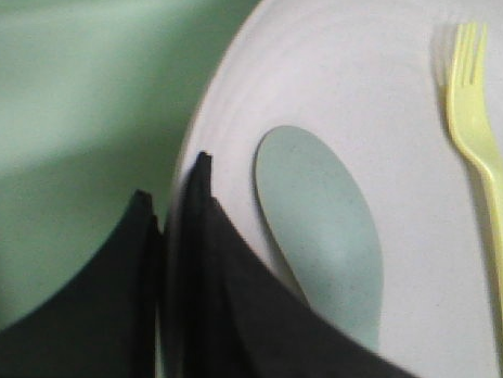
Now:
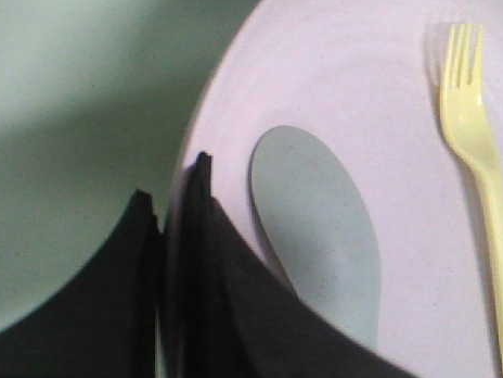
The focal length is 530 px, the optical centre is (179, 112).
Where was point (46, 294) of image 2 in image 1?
hidden
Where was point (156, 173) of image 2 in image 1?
hidden
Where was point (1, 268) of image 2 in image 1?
hidden
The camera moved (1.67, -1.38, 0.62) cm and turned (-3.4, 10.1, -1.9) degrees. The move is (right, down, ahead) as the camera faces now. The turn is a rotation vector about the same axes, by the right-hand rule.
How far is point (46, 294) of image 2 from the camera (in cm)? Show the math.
Match in image 1: hidden, so can't triangulate
Depth ≈ 18.5 cm
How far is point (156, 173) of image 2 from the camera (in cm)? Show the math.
Match in image 1: hidden, so can't triangulate
Depth ≈ 21.9 cm
